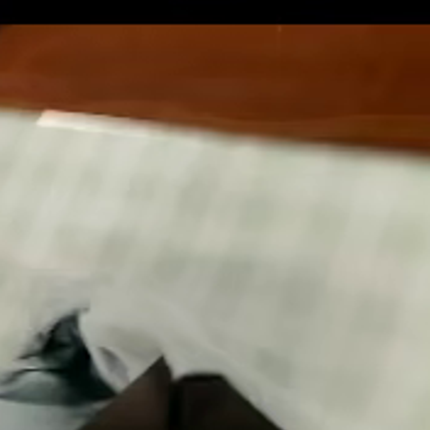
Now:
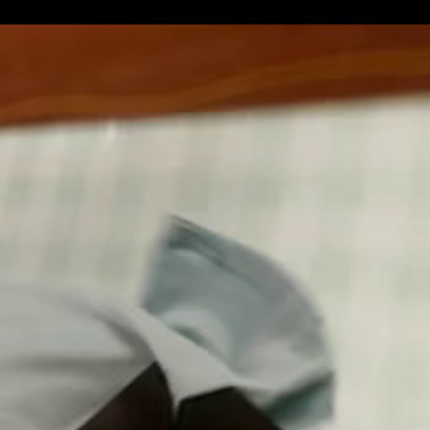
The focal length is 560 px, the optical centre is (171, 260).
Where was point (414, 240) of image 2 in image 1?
out of view
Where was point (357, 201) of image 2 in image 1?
out of view
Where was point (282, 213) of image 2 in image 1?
[421, 254]
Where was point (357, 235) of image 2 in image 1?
out of view
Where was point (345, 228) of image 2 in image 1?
out of view
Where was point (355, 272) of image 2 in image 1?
out of view
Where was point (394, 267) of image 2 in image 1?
out of view
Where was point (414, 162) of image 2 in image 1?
out of view
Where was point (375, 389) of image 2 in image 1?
out of view
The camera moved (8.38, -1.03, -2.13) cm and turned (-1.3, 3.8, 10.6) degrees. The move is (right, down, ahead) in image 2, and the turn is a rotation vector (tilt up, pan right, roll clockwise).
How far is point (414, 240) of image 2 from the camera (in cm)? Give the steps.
In image 1: out of view, so can't triangulate
Depth ≈ 52.1 cm
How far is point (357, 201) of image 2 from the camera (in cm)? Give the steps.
In image 1: out of view, so can't triangulate
Depth ≈ 55.1 cm
